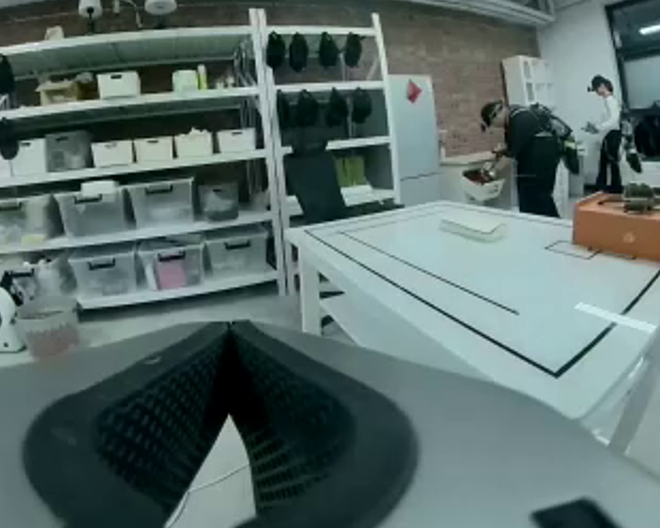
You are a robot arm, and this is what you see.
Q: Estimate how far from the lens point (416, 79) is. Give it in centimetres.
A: 242.9 centimetres
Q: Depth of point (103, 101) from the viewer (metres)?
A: 1.373 metres
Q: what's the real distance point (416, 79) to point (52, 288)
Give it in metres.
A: 3.165 metres
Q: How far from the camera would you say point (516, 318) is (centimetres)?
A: 43.7 centimetres
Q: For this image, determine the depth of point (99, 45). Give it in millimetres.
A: 1324 millimetres
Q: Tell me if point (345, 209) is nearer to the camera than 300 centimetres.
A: Yep
